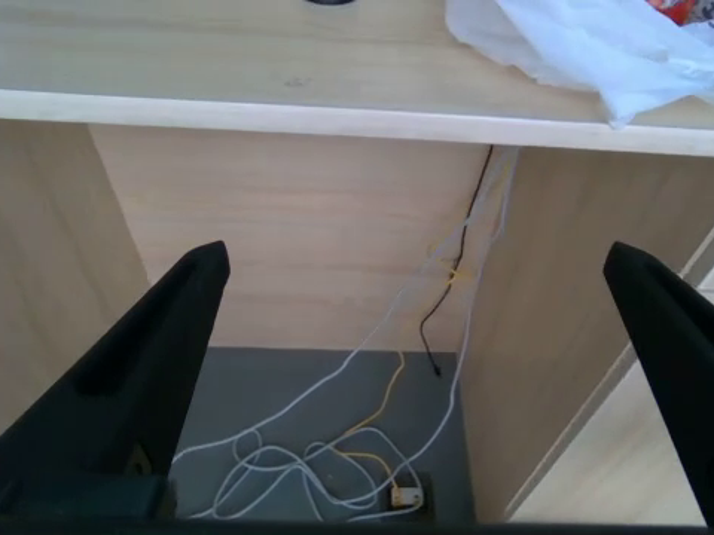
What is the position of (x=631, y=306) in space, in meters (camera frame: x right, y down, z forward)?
(0.068, 0.010, 0.120)

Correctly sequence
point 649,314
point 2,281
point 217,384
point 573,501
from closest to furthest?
point 649,314 < point 2,281 < point 573,501 < point 217,384

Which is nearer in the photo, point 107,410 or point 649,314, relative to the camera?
point 107,410

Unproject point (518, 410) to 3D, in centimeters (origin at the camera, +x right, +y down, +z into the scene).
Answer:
(27.8, 24.6, 83.8)

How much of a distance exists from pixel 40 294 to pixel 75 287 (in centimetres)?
8.4

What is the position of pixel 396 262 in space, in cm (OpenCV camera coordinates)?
(9.0, -0.8, 109.6)

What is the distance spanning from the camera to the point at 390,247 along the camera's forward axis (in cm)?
106.8

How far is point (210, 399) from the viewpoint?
1.249 m

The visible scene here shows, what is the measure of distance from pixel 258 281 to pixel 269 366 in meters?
0.264

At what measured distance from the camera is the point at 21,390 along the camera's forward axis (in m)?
0.778

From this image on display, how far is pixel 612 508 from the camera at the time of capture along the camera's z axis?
818 millimetres

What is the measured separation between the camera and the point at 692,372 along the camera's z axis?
0.095 metres

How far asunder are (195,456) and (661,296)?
47.57 inches

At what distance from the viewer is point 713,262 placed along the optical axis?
1.330 feet

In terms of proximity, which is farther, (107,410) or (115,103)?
(115,103)

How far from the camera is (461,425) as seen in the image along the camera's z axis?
46.93 inches

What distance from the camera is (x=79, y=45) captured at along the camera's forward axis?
1.244 feet

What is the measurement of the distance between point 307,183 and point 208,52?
587 millimetres

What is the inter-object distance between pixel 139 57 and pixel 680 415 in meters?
0.389

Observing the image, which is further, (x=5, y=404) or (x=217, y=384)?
(x=217, y=384)

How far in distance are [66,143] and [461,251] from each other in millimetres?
745

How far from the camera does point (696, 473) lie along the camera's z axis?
3.68 inches

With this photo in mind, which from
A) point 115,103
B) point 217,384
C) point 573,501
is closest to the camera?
point 115,103
